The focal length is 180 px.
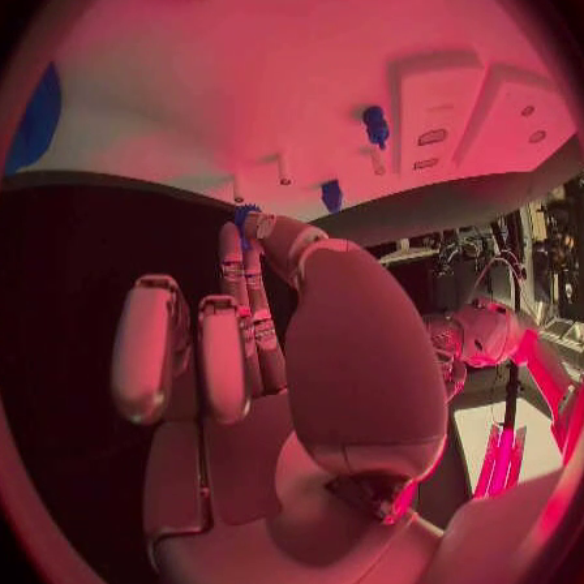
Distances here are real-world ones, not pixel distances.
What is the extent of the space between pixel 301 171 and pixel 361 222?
225 millimetres

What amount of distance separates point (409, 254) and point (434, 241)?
26.8cm

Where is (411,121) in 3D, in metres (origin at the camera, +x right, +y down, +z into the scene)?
(0.076, -0.087, 0.076)

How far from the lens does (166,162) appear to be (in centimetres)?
9.1

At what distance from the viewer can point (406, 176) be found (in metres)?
0.15

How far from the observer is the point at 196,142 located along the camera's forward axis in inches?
3.38

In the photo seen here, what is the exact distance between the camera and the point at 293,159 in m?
0.13

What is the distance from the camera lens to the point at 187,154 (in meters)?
0.09

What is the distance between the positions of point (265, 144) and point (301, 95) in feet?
0.13

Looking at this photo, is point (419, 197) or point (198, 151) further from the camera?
point (419, 197)

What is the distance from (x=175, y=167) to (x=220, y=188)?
0.05 m

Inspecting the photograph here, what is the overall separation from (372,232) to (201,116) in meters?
0.43

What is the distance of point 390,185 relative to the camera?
0.583ft

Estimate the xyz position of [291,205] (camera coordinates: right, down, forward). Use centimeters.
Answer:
(-0.1, -8.7, 20.9)

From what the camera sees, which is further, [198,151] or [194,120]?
[198,151]

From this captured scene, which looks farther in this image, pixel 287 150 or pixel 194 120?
pixel 287 150

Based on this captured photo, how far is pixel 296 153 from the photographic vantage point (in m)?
0.12

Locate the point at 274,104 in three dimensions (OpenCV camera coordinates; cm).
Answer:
(-1.0, -8.2, 7.5)

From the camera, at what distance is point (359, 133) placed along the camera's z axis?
0.10 metres

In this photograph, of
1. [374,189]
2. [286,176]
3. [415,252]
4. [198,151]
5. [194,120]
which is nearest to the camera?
[194,120]

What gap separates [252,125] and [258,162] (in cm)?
3.5

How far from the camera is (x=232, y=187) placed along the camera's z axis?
0.478 ft

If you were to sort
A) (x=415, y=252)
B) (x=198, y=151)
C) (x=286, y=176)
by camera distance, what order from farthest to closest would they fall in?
(x=415, y=252), (x=286, y=176), (x=198, y=151)
